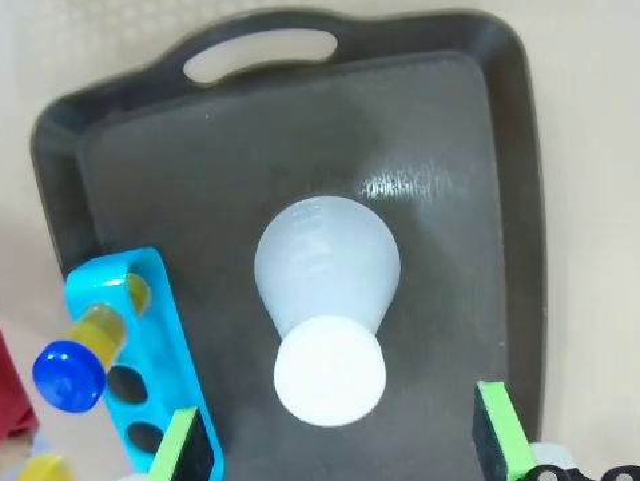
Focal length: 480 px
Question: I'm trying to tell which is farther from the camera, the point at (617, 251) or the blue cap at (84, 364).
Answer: point at (617, 251)

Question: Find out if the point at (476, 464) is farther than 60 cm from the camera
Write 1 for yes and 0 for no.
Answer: 0

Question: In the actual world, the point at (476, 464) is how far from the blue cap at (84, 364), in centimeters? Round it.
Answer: 29

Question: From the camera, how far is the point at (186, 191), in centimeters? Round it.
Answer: 28

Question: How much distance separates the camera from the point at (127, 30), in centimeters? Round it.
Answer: 26

